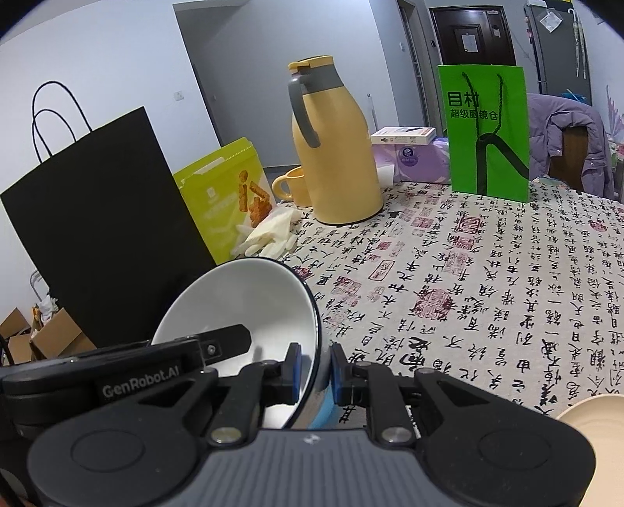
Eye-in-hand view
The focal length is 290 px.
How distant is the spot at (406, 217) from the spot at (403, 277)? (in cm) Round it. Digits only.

18

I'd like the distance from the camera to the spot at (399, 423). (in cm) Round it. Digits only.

6

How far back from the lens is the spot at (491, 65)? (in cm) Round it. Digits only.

34

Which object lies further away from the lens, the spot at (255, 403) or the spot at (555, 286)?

spot at (555, 286)

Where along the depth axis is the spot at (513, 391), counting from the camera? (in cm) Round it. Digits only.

22

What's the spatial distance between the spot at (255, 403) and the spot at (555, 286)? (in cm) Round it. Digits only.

41

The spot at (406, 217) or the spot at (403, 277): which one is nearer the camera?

spot at (403, 277)

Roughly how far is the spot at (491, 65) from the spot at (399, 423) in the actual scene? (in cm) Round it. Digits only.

59

